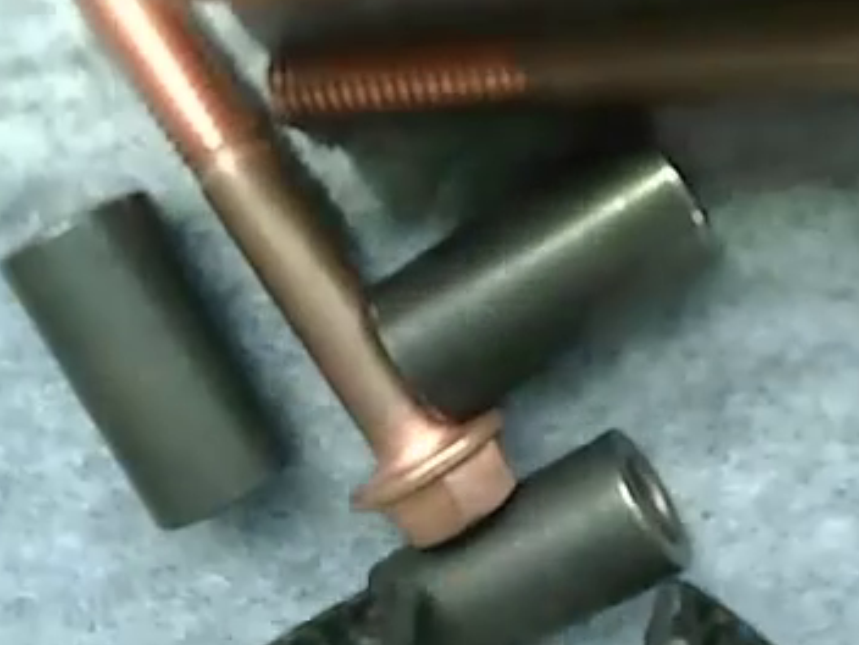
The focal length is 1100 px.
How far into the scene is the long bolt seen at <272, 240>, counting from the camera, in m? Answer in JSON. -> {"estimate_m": 0.116}
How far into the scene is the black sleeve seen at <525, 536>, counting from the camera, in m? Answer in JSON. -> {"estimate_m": 0.119}
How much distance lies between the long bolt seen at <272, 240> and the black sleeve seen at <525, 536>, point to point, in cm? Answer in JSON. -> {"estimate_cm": 4.2}
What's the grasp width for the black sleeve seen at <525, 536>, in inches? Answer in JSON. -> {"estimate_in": 0.6}
